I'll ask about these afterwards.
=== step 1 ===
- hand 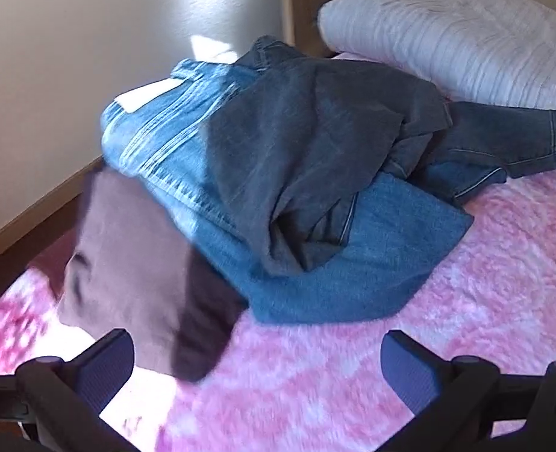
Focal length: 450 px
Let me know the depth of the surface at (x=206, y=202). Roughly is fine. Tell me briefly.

29 cm or so.

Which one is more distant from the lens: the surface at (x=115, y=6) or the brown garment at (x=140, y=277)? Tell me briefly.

The surface at (x=115, y=6).

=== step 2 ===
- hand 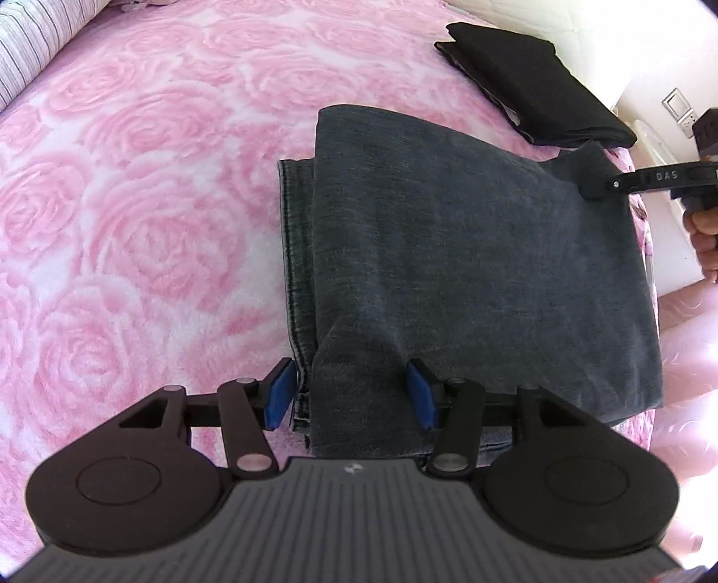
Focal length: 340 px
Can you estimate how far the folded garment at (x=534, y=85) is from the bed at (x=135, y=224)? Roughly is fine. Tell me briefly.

roughly 49 cm

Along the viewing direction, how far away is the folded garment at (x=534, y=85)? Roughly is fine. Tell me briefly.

Maybe 34 cm.

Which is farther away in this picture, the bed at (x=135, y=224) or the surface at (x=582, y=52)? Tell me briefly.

Looks like the surface at (x=582, y=52).

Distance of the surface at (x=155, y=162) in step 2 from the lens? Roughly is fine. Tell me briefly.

21 cm.

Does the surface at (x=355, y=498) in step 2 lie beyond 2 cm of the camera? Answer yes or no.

Yes

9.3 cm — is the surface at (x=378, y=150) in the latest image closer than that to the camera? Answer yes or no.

No

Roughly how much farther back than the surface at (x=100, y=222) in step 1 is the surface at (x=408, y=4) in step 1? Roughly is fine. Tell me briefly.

Estimated 42 cm.

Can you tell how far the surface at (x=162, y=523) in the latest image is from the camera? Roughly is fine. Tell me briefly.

It's roughly 4 cm from the lens.

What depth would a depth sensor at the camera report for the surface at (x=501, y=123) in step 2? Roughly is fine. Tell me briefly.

Depth: 34 cm.

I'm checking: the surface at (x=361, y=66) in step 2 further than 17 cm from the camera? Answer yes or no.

Yes

